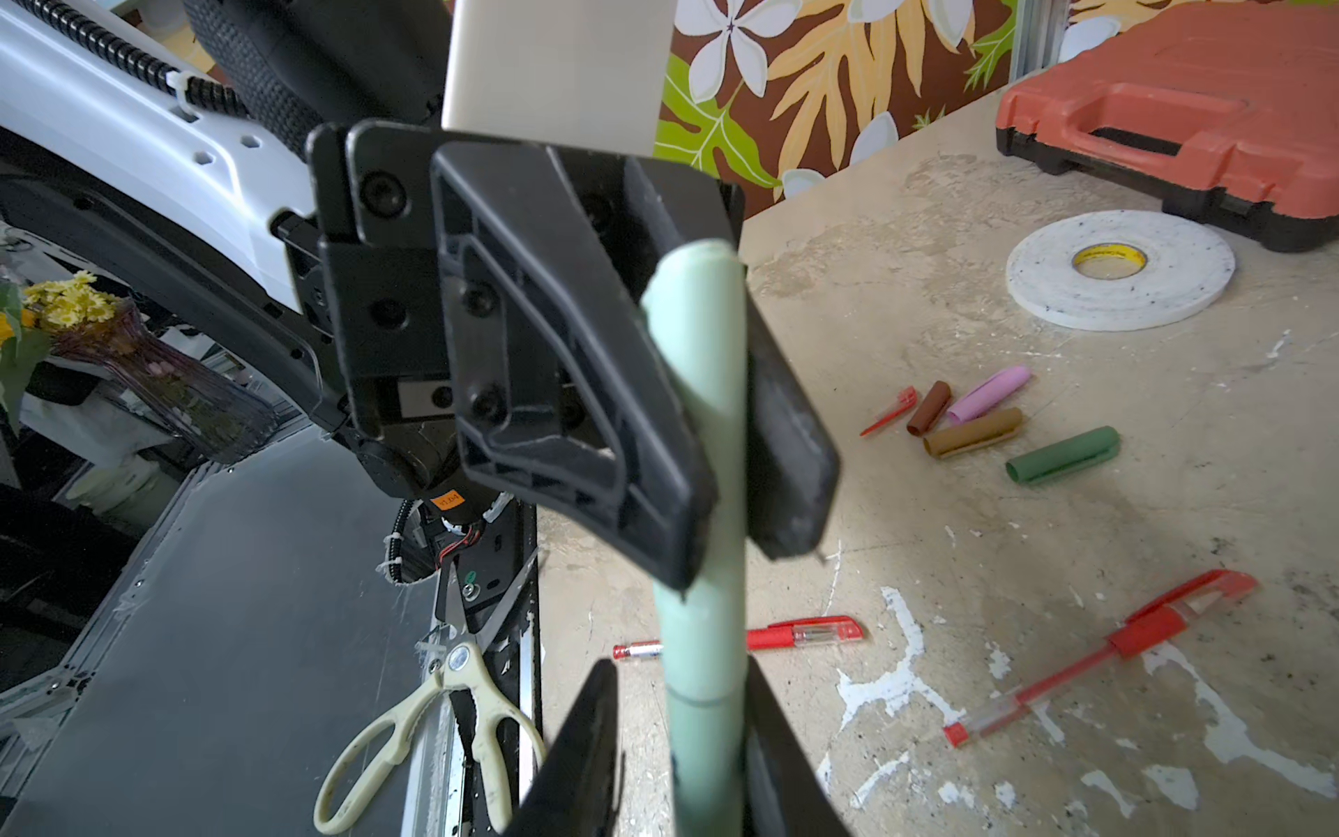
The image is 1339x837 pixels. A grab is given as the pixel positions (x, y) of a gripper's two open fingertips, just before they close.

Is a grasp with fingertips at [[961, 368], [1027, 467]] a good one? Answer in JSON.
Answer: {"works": false, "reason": "blocked"}

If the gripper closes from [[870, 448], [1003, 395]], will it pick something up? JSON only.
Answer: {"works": false, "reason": "finger_hits_object"}

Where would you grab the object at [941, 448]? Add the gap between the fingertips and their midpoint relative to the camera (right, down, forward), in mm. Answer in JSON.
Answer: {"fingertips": [[905, 399], [1046, 432]], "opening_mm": 82, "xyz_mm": [199, 0, 311]}

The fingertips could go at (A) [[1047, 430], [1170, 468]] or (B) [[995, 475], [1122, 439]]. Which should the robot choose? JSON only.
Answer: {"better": "B", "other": "slips"}

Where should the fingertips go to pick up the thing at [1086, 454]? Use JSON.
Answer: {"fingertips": [[1040, 438], [1086, 490]]}

